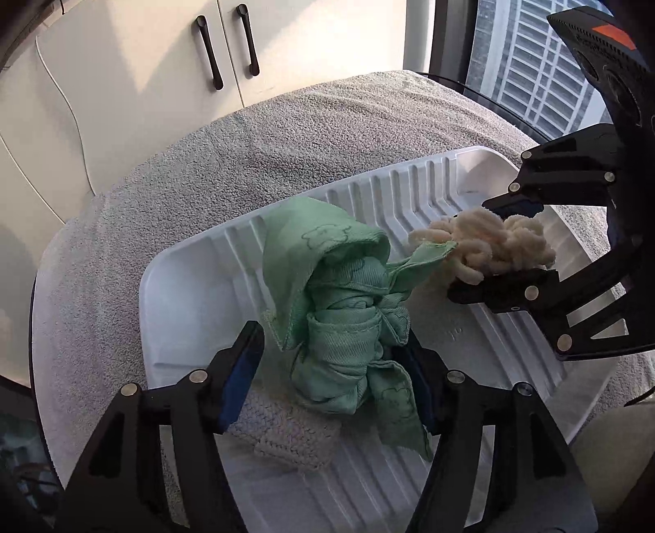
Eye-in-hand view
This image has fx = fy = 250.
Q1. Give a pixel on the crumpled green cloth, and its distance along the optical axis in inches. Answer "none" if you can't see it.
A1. 344,316, 3.2 in

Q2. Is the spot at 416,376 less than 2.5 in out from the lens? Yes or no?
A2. No.

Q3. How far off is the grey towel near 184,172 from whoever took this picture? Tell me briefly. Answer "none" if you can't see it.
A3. Around 8.4 in.

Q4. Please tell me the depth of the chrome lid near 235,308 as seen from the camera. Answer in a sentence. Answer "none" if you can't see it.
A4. none

